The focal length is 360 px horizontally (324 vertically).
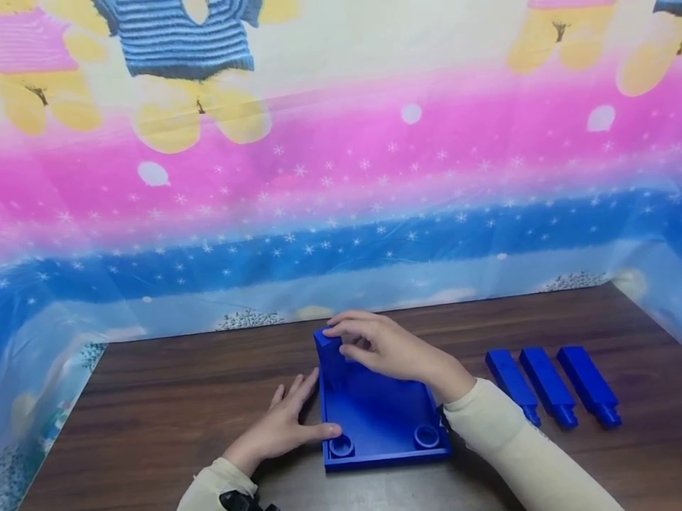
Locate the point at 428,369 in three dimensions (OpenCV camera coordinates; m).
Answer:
(0.101, 0.148, 0.417)

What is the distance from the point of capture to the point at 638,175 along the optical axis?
1.963ft

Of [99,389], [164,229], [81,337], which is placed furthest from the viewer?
[81,337]

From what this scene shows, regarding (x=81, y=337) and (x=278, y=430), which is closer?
(x=278, y=430)

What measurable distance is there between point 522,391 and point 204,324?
1.785 feet

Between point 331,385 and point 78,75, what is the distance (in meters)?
0.558

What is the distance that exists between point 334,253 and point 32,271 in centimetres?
48.5

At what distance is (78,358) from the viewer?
65.2 centimetres

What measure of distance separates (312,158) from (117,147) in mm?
256

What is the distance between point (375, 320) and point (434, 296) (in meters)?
0.275

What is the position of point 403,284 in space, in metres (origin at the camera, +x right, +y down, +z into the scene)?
(0.114, 0.060, 0.664)

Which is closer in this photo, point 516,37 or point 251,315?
point 516,37

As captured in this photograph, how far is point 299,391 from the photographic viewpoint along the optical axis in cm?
50.9

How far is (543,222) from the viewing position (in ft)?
2.024

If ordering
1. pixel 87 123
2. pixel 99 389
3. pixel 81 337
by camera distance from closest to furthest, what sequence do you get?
pixel 87 123 < pixel 99 389 < pixel 81 337

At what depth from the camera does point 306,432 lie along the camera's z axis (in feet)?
1.527

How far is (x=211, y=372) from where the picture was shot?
1.970 feet

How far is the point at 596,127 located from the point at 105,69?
0.651 m

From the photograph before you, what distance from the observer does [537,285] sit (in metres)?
0.706

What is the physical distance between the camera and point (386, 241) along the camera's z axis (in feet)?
1.984

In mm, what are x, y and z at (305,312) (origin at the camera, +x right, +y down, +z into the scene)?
(-67, 121, 673)

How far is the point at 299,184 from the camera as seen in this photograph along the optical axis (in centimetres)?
52.9
